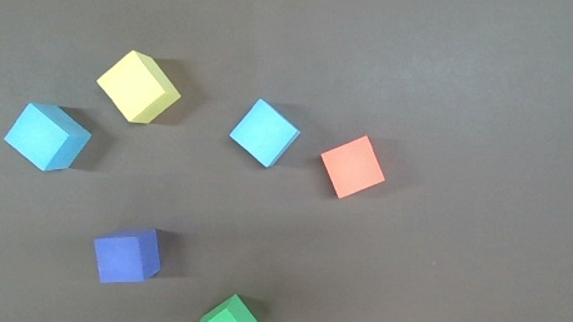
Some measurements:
Question: Scanning the image like a line of Arabic text, which would you come to first, the orange cube at column 350, row 163 or the small light blue foam cube at column 264, row 134?
Answer: The orange cube

Question: If a sideways scanning beam hits the small light blue foam cube at column 264, row 134 after the orange cube at column 350, row 163, is it travelling toward the left or right?
Answer: Left

